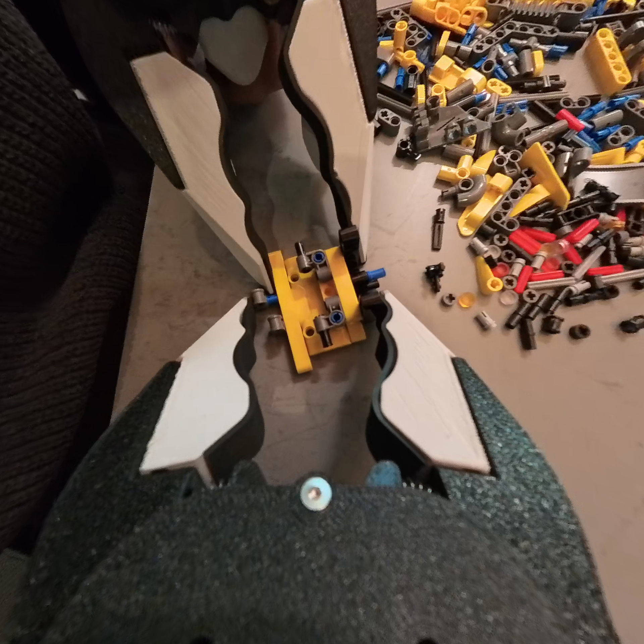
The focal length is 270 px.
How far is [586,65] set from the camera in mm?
166

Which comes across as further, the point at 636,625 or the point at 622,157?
the point at 622,157

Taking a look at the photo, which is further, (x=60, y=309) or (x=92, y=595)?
(x=60, y=309)

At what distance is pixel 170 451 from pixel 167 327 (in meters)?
0.12

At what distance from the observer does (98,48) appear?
0.290 ft

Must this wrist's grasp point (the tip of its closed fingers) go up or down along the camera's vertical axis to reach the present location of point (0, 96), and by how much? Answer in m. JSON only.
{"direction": "up", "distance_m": 0.075}

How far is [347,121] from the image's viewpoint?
0.365 feet

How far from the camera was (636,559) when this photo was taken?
0.12 m

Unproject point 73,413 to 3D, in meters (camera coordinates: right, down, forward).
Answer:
(-0.127, 0.047, 0.138)

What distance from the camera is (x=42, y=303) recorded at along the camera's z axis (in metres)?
0.14

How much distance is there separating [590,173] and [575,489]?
16.8 cm

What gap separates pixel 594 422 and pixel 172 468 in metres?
0.18

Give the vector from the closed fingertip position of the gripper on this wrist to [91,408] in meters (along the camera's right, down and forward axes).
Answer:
(-0.133, 0.064, 0.003)

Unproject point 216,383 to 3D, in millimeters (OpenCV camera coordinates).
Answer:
(-32, 18, 81)

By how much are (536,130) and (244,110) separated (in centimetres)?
18.1

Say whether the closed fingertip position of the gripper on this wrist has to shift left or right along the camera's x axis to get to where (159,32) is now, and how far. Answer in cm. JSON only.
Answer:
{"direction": "left", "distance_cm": 5.7}

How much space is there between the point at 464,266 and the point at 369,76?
10.1 centimetres

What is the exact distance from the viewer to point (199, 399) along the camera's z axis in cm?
7.6

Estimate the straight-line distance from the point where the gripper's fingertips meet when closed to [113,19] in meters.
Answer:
0.12

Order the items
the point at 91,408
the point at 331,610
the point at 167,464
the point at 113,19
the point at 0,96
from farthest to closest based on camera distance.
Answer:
the point at 91,408, the point at 0,96, the point at 113,19, the point at 167,464, the point at 331,610

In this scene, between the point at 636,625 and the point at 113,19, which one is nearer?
the point at 113,19

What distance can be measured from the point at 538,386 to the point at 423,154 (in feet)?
0.48

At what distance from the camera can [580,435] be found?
0.438ft

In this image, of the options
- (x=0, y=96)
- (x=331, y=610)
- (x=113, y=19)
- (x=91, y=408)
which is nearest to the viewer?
(x=331, y=610)

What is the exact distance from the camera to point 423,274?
0.15 m

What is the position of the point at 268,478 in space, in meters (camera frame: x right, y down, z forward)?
(-0.028, 0.082, 0.142)

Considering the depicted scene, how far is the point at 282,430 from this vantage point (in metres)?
0.15
